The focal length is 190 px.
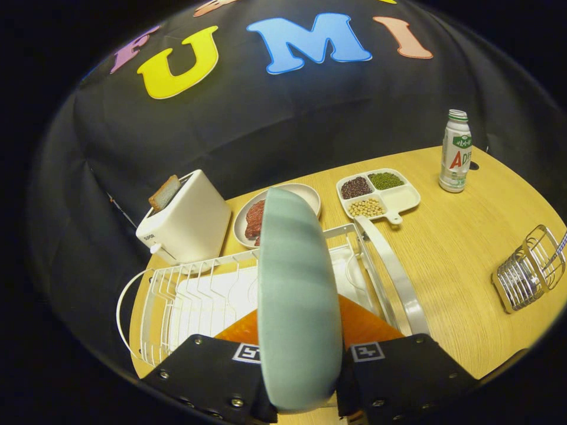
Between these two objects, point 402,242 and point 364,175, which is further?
point 364,175

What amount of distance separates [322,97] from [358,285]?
572 mm

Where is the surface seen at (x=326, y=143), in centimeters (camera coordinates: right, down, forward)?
(12.9, -25.5, 56.8)

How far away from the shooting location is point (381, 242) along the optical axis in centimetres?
15.9

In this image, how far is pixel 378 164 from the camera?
47.0cm

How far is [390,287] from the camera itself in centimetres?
22.1

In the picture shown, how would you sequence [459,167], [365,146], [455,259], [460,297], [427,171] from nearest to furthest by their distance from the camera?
[460,297]
[455,259]
[459,167]
[427,171]
[365,146]

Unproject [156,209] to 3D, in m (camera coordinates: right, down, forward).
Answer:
(-0.251, -0.009, 0.320)

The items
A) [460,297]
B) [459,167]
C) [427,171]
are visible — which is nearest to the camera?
[460,297]

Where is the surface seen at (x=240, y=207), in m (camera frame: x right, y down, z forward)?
(-0.121, -0.016, 0.526)

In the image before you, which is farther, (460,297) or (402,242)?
(402,242)

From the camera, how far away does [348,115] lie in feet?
1.681

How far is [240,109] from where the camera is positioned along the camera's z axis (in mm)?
481

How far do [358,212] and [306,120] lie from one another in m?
0.373

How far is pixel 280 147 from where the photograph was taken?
567 millimetres

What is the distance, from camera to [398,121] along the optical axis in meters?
0.514

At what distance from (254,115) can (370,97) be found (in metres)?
0.369

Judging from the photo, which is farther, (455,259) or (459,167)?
(459,167)

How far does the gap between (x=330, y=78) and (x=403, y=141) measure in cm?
36.5

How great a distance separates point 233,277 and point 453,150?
491 millimetres

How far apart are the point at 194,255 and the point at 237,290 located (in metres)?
0.110

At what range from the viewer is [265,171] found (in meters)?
0.611

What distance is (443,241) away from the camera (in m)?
0.230
